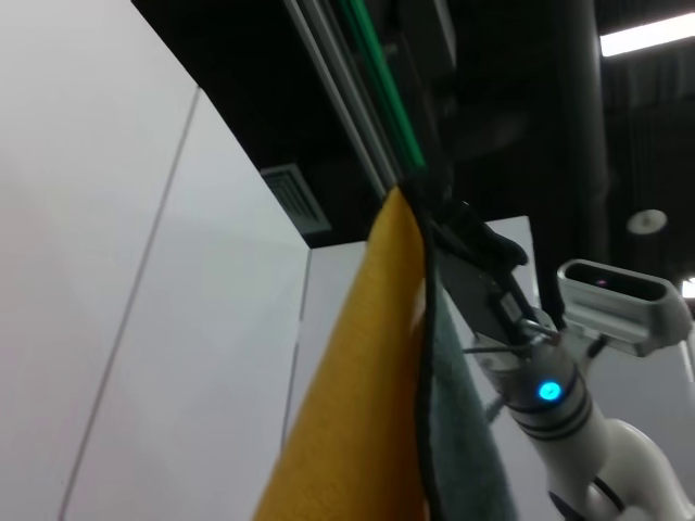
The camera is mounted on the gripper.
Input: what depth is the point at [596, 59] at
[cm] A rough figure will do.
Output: Approximately 304 centimetres.
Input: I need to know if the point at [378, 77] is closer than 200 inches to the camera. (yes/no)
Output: Yes.
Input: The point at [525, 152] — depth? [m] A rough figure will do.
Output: Maybe 3.84 metres.
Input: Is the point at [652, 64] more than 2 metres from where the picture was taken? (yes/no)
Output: Yes.
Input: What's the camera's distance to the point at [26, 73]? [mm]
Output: 660 millimetres from the camera.
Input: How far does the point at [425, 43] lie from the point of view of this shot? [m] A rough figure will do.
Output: Depth: 2.90 metres.
